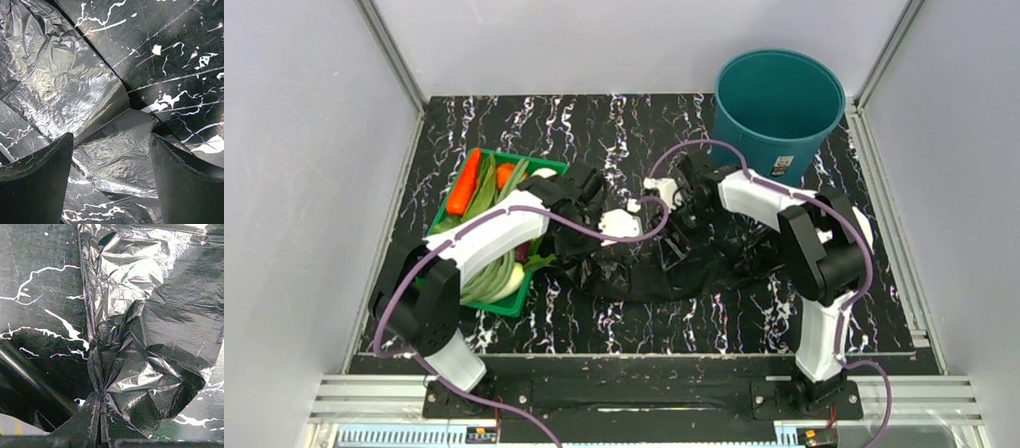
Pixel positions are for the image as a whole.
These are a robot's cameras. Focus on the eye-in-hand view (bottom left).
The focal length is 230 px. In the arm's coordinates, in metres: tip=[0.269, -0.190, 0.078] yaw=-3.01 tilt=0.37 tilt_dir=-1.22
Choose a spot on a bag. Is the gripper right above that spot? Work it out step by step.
Bag: pixel (150, 335)
Spot straight below the gripper: (104, 367)
Error right in the image ≈ 0.035 m
Error up in the image ≈ 0.021 m
Image right, in the arm's axes = (cos(yaw), sin(yaw)) = (cos(-3.01), sin(-3.01)) = (-0.991, -0.131)
Image up, in the arm's axes = (-sin(yaw), cos(yaw)) = (0.131, -0.991)
Move = error right × image right + error up × image up = 0.035 × (-0.991, -0.131) + 0.021 × (0.131, -0.991) = (-0.032, -0.025) m
New position = tip + move = (0.269, -0.190) + (-0.032, -0.025) = (0.237, -0.215) m
Distance to move = √((-0.032)² + (-0.025)²) = 0.041 m
Lined up (within 0.02 m)? 0.041 ≥ 0.02, so no
